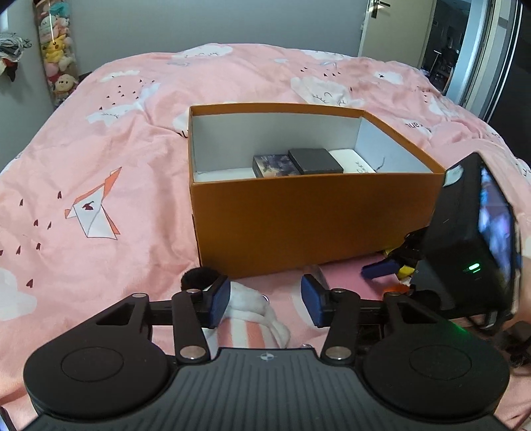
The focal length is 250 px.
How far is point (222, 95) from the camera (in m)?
0.40
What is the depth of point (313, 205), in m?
0.20
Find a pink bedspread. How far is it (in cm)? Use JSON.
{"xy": [100, 159], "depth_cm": 32.6}
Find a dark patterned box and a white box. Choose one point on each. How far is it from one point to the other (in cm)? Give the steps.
Dark patterned box: at (270, 165), depth ≈ 35.1 cm
White box: at (352, 160), depth ≈ 38.3 cm
Offset in the image plane ≈ 13.7 cm
Depth offset = 38.3 - 35.1 = 3.2 cm
Distance = √(offset in the image plane² + depth offset²) = √(13.7² + 3.2²) = 14.1 cm
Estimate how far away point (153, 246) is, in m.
0.25
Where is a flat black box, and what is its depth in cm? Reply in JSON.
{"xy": [314, 160], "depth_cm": 36.1}
